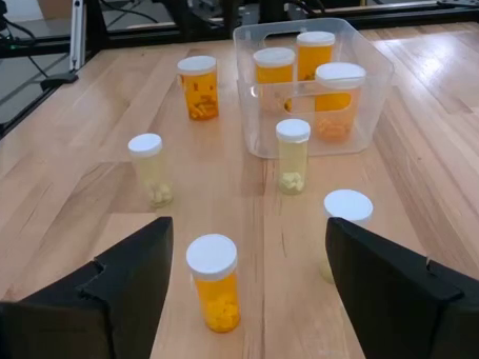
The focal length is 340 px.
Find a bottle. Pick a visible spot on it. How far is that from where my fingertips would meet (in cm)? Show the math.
Where the fingertips would meet: at (255, 228), depth ≈ 10.9 cm
Bottle: at (145, 144), depth ≈ 26.4 cm
Forward = object depth - fingertip depth = 26.4 - 10.9 = 15.5 cm
Right of the fingertips ≈ -6.9 cm
Down from the fingertips ≈ -3.8 cm
Straight-line distance = sqrt(forward^2 + right^2 + down^2) = sqrt(15.5^2 + (-6.9)^2 + (-3.8)^2) = 17.4 cm
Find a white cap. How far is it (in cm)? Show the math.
Pixel: (211, 252)
Opposite edges: (186, 257), (236, 257)
Size in the image = 236 - 186 = 50 px
Real size ≈ 2.4 cm
Depth = focal length * real size / size in the image = 340 * 2.4 / 50 = 16.3 cm
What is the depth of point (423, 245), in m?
0.232
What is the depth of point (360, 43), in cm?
35.4
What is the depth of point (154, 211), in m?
0.281
